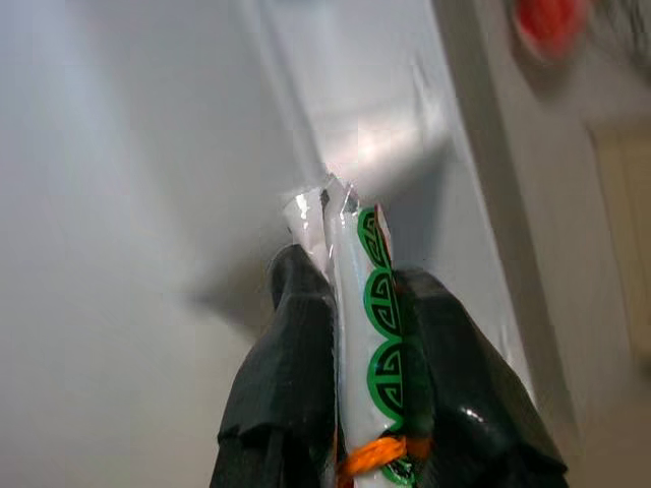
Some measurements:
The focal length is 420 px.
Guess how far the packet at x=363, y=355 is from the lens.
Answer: Its depth is about 3 inches.
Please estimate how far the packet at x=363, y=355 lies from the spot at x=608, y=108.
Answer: Around 44 inches, point to point.
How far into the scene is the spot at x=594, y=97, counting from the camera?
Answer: I'd say 36 inches.
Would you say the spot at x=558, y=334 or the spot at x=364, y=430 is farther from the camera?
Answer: That would be the spot at x=558, y=334.
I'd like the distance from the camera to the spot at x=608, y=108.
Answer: Around 36 inches.
